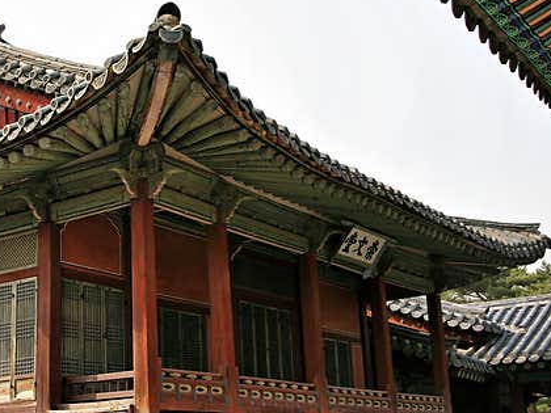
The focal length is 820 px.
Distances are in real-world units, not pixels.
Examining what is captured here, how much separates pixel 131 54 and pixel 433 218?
7.89 metres

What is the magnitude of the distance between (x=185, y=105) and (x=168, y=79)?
3.59 ft

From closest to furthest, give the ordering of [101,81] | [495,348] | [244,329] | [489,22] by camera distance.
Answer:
[489,22], [101,81], [244,329], [495,348]

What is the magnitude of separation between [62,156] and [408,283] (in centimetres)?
913

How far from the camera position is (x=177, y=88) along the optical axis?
30.5 ft

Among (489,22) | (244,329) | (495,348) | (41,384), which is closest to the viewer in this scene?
(489,22)

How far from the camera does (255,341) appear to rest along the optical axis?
14.6m

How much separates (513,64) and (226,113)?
158 inches

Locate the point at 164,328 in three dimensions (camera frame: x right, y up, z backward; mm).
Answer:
(-1752, -1932, -12845)

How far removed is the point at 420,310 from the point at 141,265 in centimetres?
1297

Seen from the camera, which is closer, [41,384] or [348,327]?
[41,384]

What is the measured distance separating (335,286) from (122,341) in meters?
5.53

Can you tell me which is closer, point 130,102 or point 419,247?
point 130,102

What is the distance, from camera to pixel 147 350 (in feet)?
33.0

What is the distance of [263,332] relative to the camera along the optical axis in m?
14.9

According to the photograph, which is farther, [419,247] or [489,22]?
[419,247]

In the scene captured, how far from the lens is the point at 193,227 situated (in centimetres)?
1360

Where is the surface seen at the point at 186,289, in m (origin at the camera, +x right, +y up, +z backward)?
(-1.44, -1.35, -13.30)

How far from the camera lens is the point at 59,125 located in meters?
9.32

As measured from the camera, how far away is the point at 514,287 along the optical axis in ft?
139

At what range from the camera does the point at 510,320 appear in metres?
24.2

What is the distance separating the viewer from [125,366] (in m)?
12.1

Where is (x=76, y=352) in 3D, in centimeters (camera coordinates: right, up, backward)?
(-285, -209, -1147)
